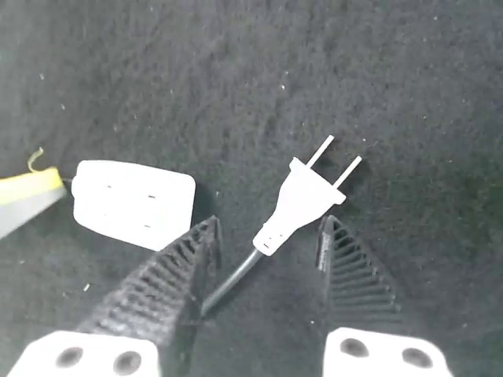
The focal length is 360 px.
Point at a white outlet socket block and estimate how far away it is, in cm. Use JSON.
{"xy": [132, 203], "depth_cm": 14.4}
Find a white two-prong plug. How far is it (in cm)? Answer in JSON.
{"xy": [306, 199], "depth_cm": 13.9}
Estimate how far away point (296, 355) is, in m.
0.152
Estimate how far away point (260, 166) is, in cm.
14.9
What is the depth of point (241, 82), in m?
0.147
